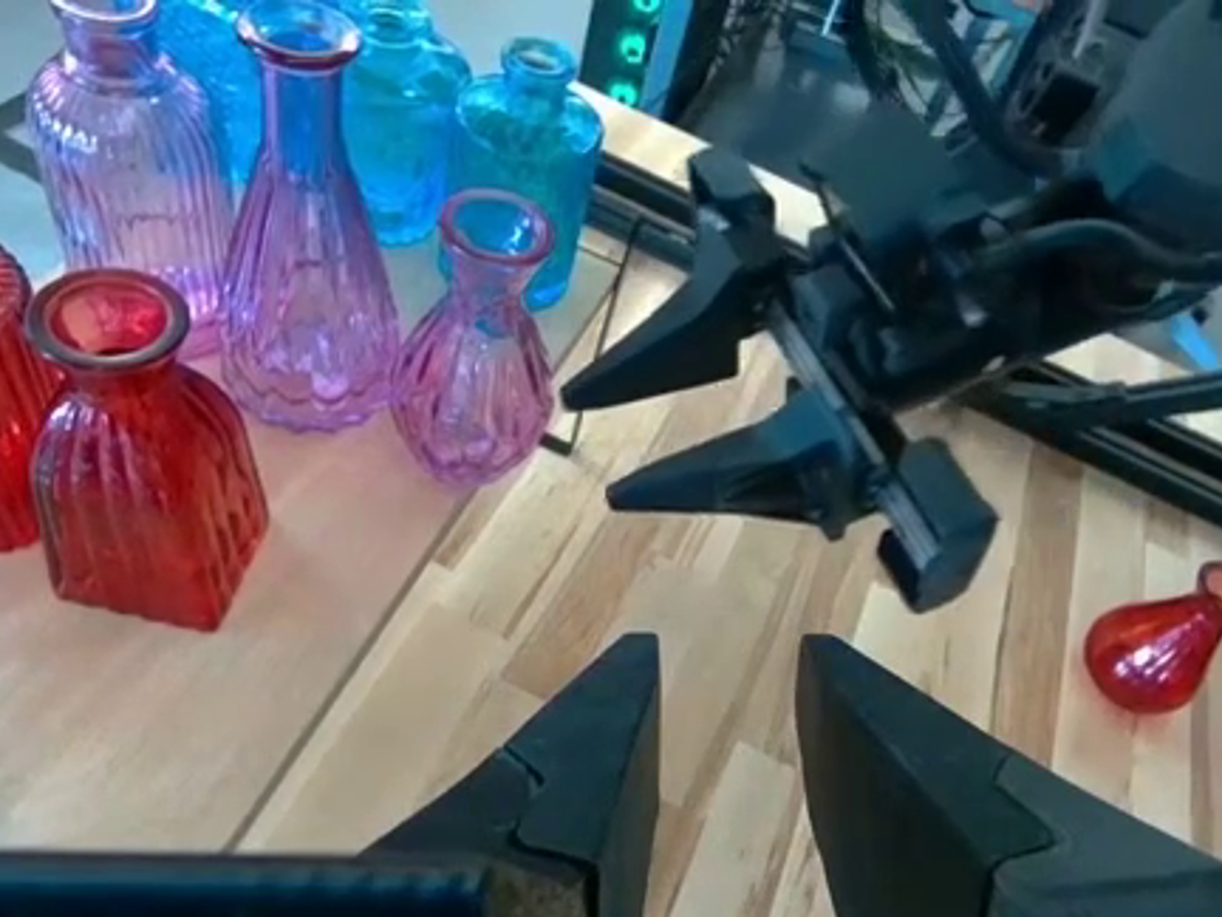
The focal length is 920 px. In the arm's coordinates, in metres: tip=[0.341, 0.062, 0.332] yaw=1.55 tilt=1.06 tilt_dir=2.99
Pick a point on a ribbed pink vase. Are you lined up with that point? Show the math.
Ribbed pink vase: pixel (470, 380)
Spot straight below the gripper: below the image
Offset right in the image ≈ -0.047 m
Offset up in the image ≈ 0.196 m
Image right, in the arm's axes = (cos(yaw), sin(yaw)) = (cos(1.55), sin(1.55)) = (0.021, 1.000)
Image up, in the arm's axes = (-sin(yaw), cos(yaw)) = (-1.000, 0.021)
Move = offset right × image right + offset up × image up = -0.047 × (0.021, 1.000) + 0.196 × (-1.000, 0.021) = (-0.197, -0.043) m
Target = tip + move = (0.341, 0.062) + (-0.197, -0.043) = (0.144, 0.019) m
Distance to move = √((-0.197)² + (-0.043)²) = 0.202 m
Lined up (within 0.02 m)? 0.202 ≥ 0.02, so no
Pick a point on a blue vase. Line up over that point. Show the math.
Blue vase: pixel (527, 125)
Spot straight below the gripper: below the image
Offset right in the image ≈ -0.042 m
Offset up in the image ≈ 0.300 m
Image right, in the arm's axes = (cos(yaw), sin(yaw)) = (cos(1.55), sin(1.55)) = (0.021, 1.000)
Image up, in the arm's axes = (-sin(yaw), cos(yaw)) = (-1.000, 0.021)
Move = offset right × image right + offset up × image up = -0.042 × (0.021, 1.000) + 0.300 × (-1.000, 0.021) = (-0.301, -0.036) m
Target = tip + move = (0.341, 0.062) + (-0.301, -0.036) = (0.040, 0.026) m
Distance to move = √((-0.301)² + (-0.036)²) = 0.303 m
Lined up before the move (within 0.02 m)? 0.303 ≥ 0.02, so no
